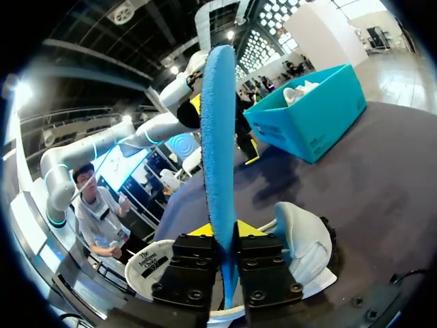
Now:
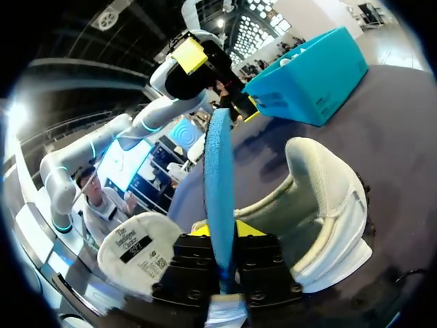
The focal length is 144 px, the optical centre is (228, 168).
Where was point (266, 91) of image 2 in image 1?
[267, 123]
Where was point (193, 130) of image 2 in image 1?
[190, 140]
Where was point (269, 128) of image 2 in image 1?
[265, 156]
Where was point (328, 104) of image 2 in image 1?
[321, 144]
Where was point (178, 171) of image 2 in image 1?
[171, 178]
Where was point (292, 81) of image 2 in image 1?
[292, 123]
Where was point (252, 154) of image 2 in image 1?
[247, 181]
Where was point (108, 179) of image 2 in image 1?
[101, 177]
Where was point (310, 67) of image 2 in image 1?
[310, 109]
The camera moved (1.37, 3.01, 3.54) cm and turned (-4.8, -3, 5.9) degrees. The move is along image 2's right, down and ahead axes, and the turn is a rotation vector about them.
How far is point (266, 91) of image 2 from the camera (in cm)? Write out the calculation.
In image 1: (267, 123)
Lens distortion: too large to triangulate
Depth by eye ≈ 32.2 cm
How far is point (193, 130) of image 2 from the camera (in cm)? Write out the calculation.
In image 1: (190, 140)
Lens distortion: small
Corrected for the turn = (190, 140) rotated by (4.8, 3, -5.9) degrees = (194, 131)
Disparity in x = 194 − 193 = 1 px, too small to triangulate
Depth by eye ≈ 312.2 cm
